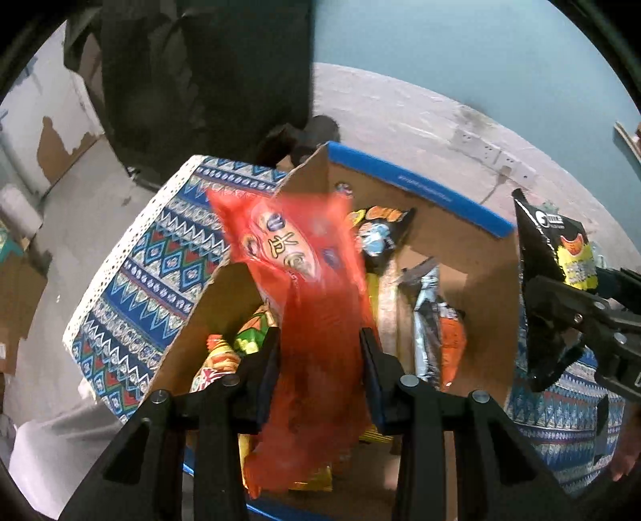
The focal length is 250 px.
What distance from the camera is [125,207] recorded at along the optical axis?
2.780 ft

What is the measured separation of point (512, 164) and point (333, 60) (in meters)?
0.694

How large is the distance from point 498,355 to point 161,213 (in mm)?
472

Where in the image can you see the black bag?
[557,265]

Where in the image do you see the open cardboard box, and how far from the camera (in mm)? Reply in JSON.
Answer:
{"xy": [461, 249], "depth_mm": 267}

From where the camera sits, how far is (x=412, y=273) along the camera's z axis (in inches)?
7.76

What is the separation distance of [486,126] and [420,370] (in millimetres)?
806

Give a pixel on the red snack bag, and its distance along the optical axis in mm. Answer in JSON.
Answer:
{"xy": [309, 305], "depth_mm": 95}

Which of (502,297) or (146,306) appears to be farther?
(146,306)

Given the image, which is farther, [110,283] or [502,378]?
[110,283]

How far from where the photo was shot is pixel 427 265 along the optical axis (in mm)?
195

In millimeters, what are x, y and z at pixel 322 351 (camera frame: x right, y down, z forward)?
(1, 33, 95)

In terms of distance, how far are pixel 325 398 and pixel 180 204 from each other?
366mm

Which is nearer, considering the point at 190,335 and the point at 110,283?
the point at 190,335

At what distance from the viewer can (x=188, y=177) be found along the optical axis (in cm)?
36.5

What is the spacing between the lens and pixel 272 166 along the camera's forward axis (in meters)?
0.762

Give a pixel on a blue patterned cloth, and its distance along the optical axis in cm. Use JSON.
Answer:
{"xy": [152, 265], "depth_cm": 28.8}

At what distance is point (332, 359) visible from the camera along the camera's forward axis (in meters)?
0.096

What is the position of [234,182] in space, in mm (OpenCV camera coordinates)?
(-134, -140, 358)

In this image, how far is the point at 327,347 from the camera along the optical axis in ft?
0.314

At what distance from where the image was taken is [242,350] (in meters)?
0.187
